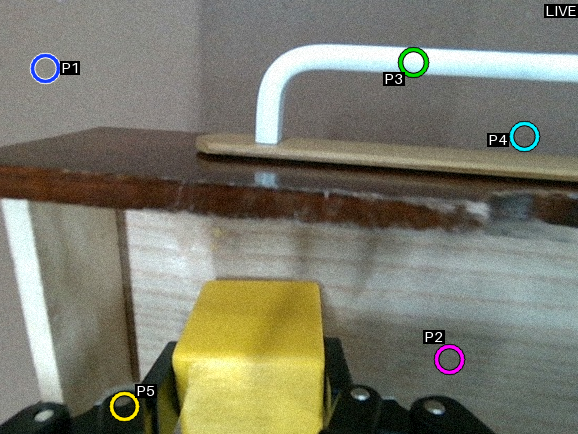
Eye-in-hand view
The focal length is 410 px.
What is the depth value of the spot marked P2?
Around 185 millimeters.
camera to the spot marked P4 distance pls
Roughly 255 millimeters.
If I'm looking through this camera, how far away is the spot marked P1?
The camera is 277 millimeters from the spot marked P1.
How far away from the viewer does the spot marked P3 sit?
It's 118 millimeters away.
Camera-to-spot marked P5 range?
Estimated at 110 millimeters.
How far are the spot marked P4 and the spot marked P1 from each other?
325 millimeters or so.
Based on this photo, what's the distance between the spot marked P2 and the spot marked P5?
approx 141 millimeters
